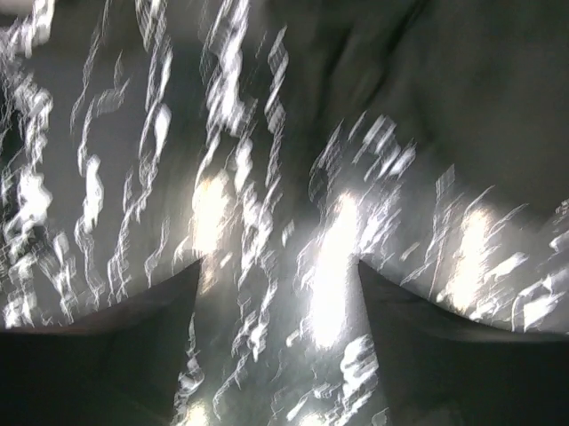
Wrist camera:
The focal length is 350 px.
**Question:** What's the depth of pixel [8, 204] in this frame, in cm?
**Answer:** 29.7 centimetres

**Question:** Estimate the depth separation of pixel [341, 67] relative to pixel [439, 403]. Answer in cm.
**Answer:** 20.5 centimetres

**Question:** Based on this photo, what's the distance between pixel [341, 67] and pixel [236, 51], in cm?
**Answer:** 8.3 centimetres

**Question:** is pixel [364, 339] closer than 5 centimetres to the camera
**Answer:** No

**Question:** Tell me the distance from the camera to pixel [431, 212]. Answer in cm.
**Answer:** 28.4 centimetres

**Question:** From where this photo was taken, how far away is pixel [524, 297], in cm?
**Answer:** 29.4 centimetres

